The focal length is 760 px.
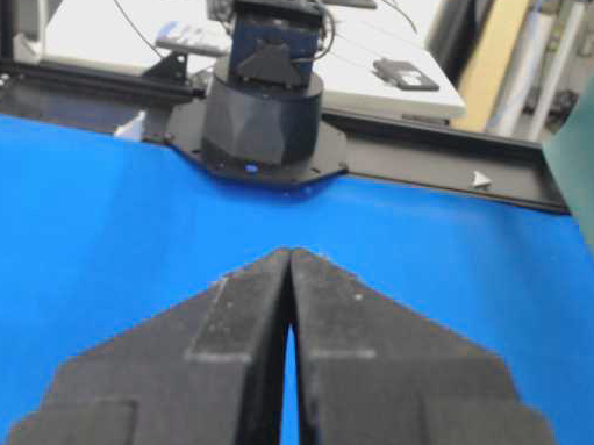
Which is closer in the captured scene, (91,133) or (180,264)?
(180,264)

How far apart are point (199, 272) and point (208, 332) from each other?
1.799ft

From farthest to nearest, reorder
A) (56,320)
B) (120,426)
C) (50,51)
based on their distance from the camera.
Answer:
(50,51), (56,320), (120,426)

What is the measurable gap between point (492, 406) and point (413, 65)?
1242mm

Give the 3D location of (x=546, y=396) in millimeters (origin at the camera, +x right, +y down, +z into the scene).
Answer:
(195, 136, 588)

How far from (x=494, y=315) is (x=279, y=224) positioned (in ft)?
0.707

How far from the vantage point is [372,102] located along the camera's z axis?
1.150 metres

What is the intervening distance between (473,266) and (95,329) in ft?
1.174

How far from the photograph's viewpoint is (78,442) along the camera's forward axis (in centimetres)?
7.7

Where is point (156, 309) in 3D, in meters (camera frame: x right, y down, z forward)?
(-0.111, 0.069, 0.593)

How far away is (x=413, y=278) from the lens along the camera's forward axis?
687mm

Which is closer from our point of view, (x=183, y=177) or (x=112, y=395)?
(x=112, y=395)

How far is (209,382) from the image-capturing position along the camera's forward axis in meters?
0.084

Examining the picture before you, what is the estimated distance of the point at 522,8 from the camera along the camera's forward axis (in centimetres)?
236.2

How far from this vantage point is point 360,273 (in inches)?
26.79

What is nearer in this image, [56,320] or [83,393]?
[83,393]

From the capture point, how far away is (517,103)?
252.5 centimetres

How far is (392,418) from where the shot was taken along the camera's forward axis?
0.078 meters

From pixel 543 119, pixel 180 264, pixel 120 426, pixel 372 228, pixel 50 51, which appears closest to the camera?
pixel 120 426

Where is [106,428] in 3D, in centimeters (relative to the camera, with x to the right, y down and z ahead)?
(-2.0, 2.1, 7.7)

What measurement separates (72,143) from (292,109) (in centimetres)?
22.9

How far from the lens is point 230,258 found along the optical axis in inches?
26.33

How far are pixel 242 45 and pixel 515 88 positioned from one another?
1917mm
